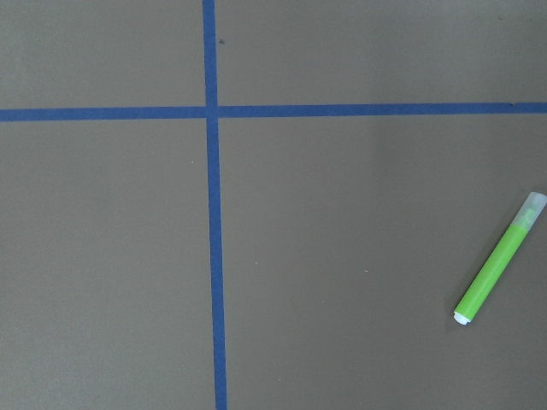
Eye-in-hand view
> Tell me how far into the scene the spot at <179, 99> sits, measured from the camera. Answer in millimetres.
337 millimetres
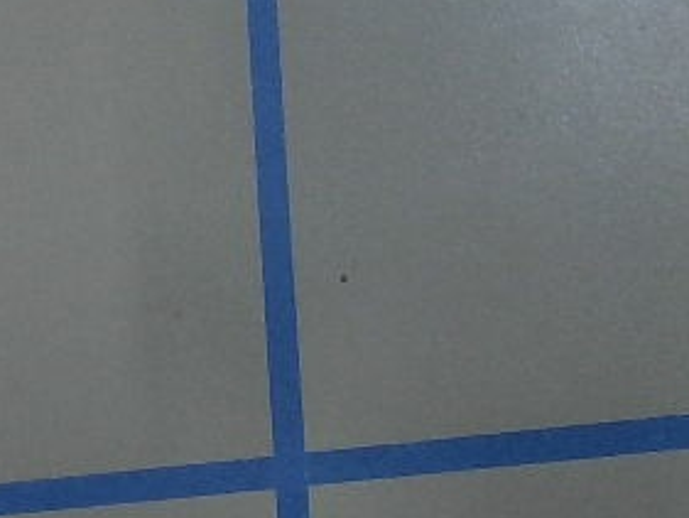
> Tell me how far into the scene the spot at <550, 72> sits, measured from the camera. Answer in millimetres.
351 millimetres
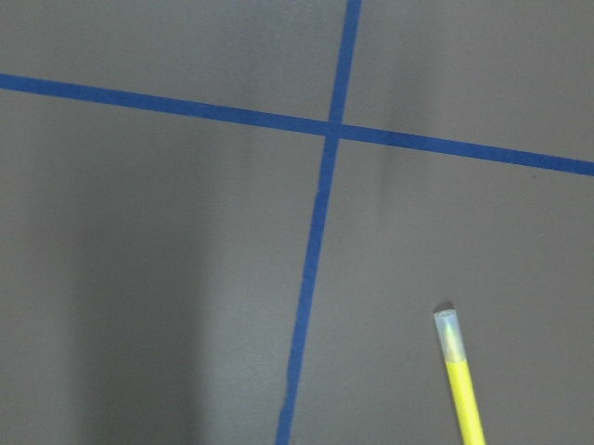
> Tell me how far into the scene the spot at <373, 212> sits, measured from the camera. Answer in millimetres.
312 millimetres
